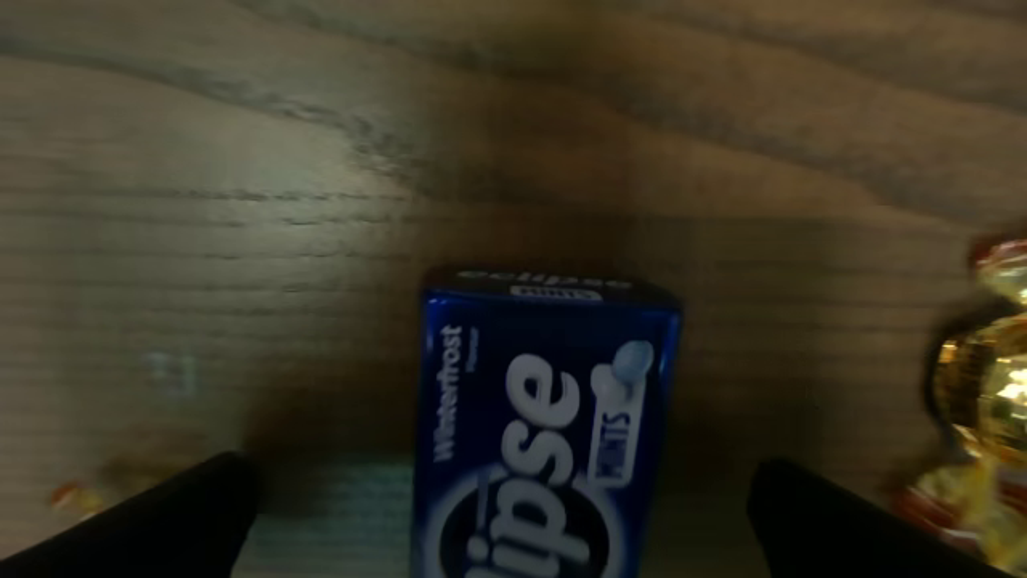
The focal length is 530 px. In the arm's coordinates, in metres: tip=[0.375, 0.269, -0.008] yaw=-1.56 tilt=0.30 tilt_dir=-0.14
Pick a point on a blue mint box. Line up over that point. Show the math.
Blue mint box: pixel (546, 424)
Where the gripper would land: (512, 455)
Offset right in the picture: about 0.004 m
Offset up in the picture: about 0.016 m
Picture right, in the arm's axes = (cos(yaw), sin(yaw)) = (cos(-1.56), sin(-1.56)) = (0.011, -1.000)
Picture up, in the arm's axes = (-sin(yaw), cos(yaw)) = (1.000, 0.011)
Move = offset right * picture right + offset up * picture up = 0.004 * (0.011, -1.000) + 0.016 * (1.000, 0.011) = (0.016, -0.004) m
New position = tip + move = (0.375, 0.269) + (0.016, -0.004) = (0.391, 0.265) m
Distance to move = sqrt(0.016^2 + (-0.004)^2) = 0.016 m
Lined up to begin with (within 0.02 m)? 0.016 < 0.02, so yes
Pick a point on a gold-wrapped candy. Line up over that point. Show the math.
Gold-wrapped candy: pixel (982, 394)
Where the gripper would land: (512, 455)
Offset right in the picture: about 0.085 m
Offset up in the picture: about 0.015 m
Picture right, in the arm's axes = (cos(yaw), sin(yaw)) = (cos(-1.56), sin(-1.56)) = (0.011, -1.000)
Picture up, in the arm's axes = (-sin(yaw), cos(yaw)) = (1.000, 0.011)
Move = offset right * picture right + offset up * picture up = 0.085 * (0.011, -1.000) + 0.015 * (1.000, 0.011) = (0.016, -0.085) m
New position = tip + move = (0.375, 0.269) + (0.016, -0.085) = (0.391, 0.184) m
Distance to move = sqrt(0.016^2 + (-0.085)^2) = 0.086 m
Lined up to begin with (within 0.02 m)? 0.086 >= 0.02, so no
